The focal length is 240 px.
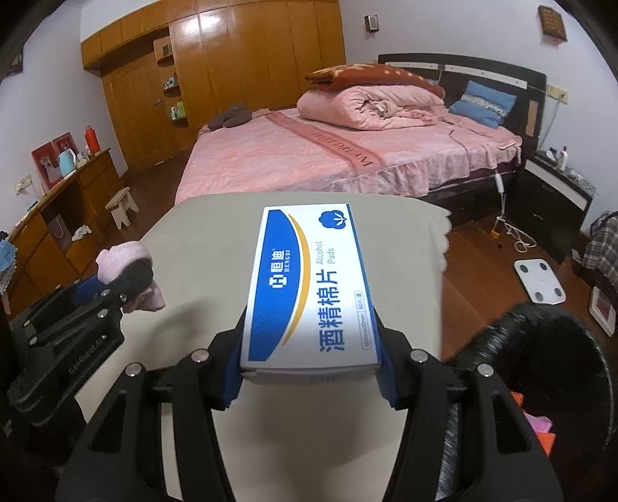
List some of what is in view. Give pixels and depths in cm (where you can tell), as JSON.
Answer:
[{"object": "dark round bin", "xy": [541, 390]}, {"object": "alcohol-pad box", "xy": [309, 286], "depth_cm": 10.3}]

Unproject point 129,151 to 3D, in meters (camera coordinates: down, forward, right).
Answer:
(-1.573, 2.601, -2.790)

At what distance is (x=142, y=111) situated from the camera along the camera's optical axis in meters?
2.323

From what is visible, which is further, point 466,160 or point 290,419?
point 466,160

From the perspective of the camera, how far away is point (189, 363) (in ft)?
0.221

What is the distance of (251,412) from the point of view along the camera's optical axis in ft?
0.593

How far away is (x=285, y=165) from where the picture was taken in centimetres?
75.3

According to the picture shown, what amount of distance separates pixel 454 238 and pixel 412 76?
0.870 m

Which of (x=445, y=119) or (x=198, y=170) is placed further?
(x=445, y=119)

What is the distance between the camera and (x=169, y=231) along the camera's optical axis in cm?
42.7

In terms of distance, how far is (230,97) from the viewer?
95.52 inches

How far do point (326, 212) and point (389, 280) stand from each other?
0.591 feet

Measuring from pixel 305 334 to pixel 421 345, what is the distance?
0.185 m

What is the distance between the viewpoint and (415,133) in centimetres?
94.8

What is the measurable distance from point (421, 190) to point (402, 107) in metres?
0.526

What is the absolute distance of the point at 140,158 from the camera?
2747 mm

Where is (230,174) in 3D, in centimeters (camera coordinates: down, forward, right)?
(-26.9, 75.0, -27.3)

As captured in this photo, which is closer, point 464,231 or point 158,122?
point 464,231
